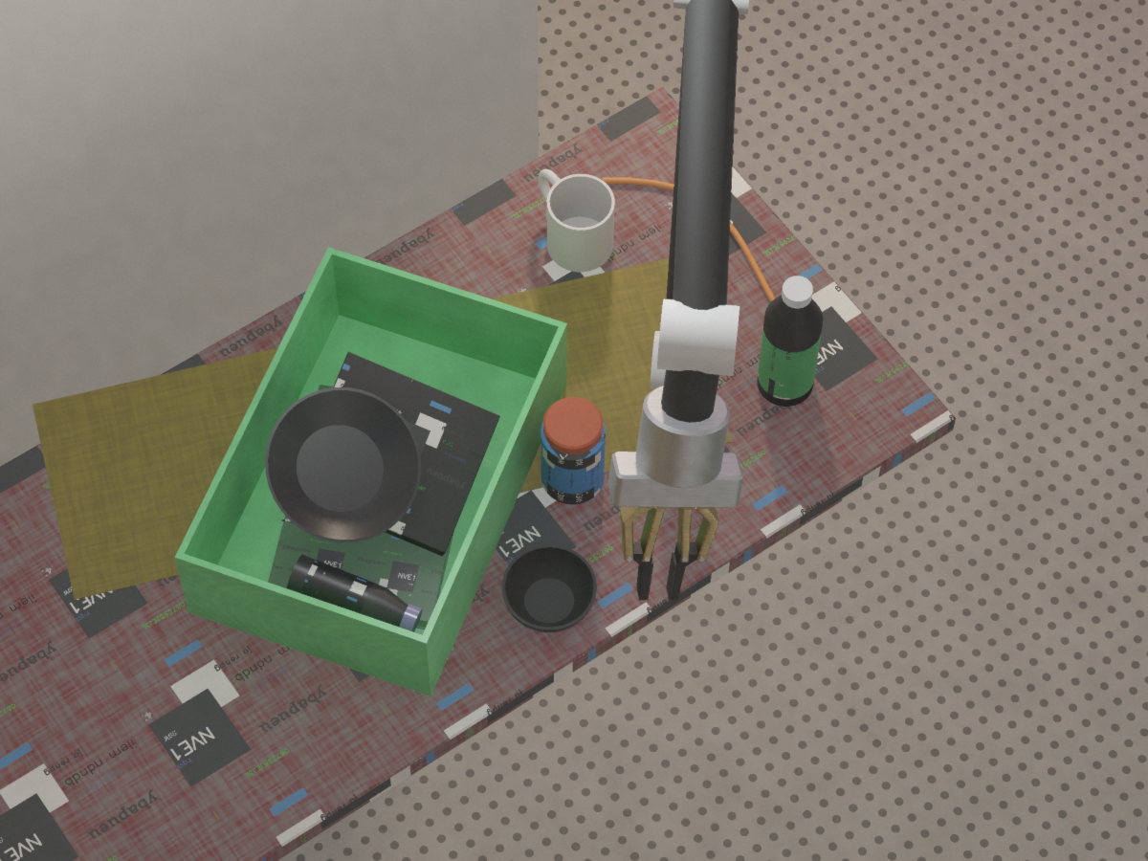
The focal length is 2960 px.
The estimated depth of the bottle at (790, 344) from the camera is 2.96 m.
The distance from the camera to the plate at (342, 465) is 2.92 m.
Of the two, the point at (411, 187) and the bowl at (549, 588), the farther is the point at (411, 187).
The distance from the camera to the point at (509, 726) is 3.81 m.
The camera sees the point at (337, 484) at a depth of 2.92 m.
